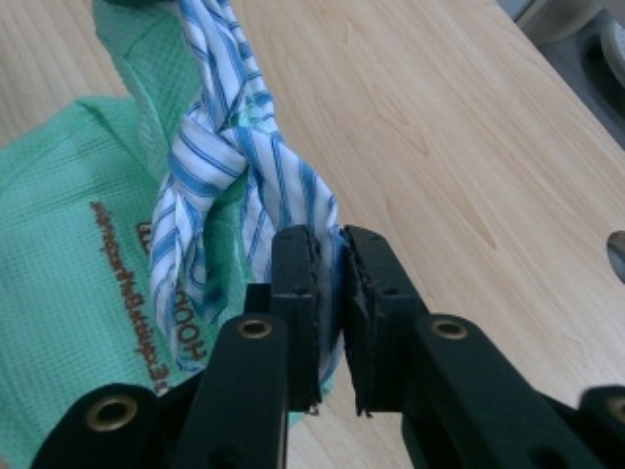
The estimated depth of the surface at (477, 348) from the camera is 2.7 in.
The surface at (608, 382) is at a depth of 9.9 in.
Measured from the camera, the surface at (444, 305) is 9.2 in away.
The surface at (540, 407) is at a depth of 2.2 in.
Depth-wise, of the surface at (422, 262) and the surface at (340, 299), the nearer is the surface at (340, 299).
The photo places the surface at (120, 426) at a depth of 2.1 in.
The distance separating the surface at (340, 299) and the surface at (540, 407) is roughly 1.7 in.
